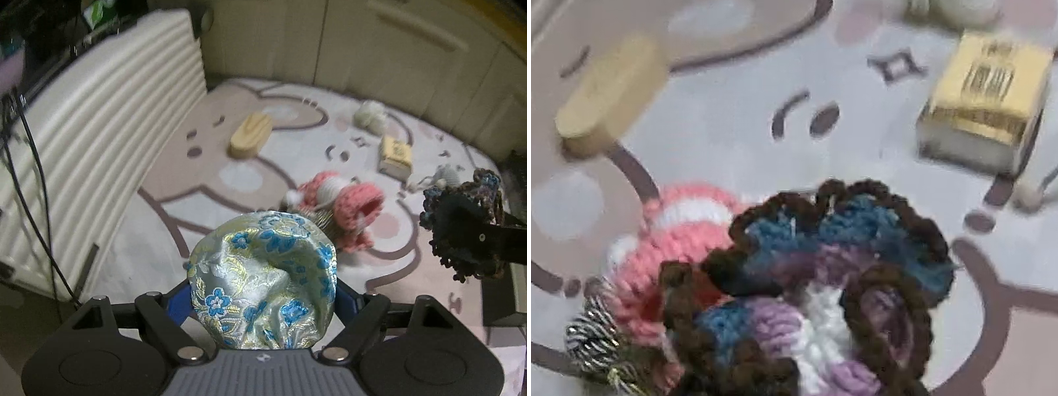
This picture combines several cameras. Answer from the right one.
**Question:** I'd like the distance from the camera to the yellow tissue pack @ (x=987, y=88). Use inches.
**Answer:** It's about 12.2 in away.

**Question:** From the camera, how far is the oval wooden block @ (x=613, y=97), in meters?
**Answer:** I'd estimate 0.390 m.

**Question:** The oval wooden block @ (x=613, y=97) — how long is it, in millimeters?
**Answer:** Maybe 97 mm.

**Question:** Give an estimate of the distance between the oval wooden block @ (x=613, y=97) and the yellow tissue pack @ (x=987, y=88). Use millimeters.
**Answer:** Just about 226 mm.

